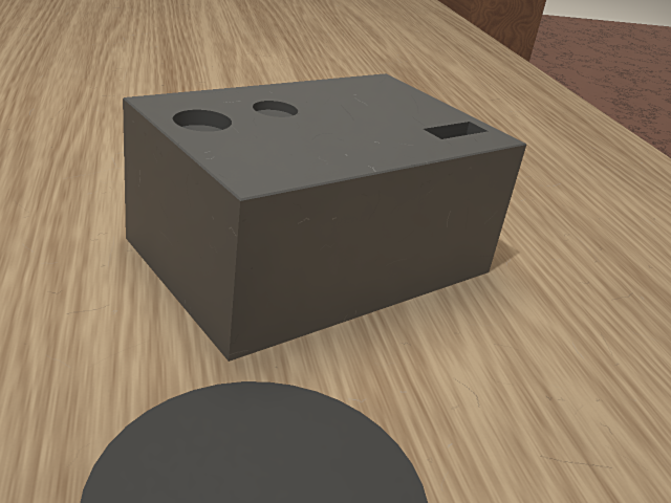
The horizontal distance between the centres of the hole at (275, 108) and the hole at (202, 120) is 3.1 centimetres.
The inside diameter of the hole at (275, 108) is 1.7 centimetres.
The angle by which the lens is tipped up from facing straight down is 59°.
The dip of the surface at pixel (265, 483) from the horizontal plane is 0°.
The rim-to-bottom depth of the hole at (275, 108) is 0.4 centimetres.
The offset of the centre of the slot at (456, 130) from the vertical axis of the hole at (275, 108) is 6.8 centimetres.
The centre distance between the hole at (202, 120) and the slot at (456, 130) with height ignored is 9.4 centimetres.
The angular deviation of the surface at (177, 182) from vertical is 0°.
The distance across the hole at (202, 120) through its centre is 2.0 centimetres.
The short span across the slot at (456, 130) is 1.0 centimetres.
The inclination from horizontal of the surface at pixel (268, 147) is 0°.
